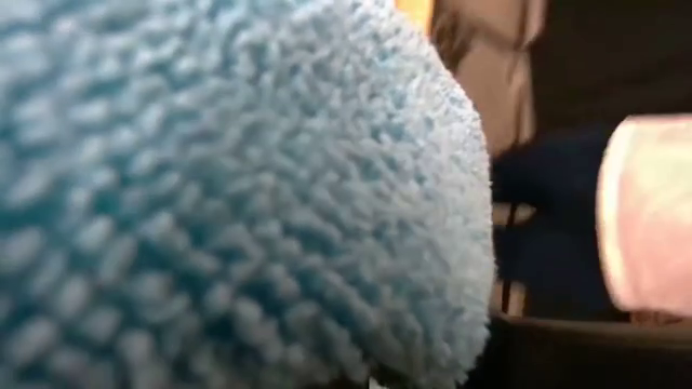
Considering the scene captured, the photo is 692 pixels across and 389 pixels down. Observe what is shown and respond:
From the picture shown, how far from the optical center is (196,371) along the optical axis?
36mm

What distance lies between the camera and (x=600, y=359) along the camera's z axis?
0.119 ft

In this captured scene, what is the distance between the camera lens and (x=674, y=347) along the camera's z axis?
0.036 m

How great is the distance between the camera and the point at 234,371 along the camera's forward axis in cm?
3.6

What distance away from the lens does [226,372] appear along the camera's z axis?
0.036 meters
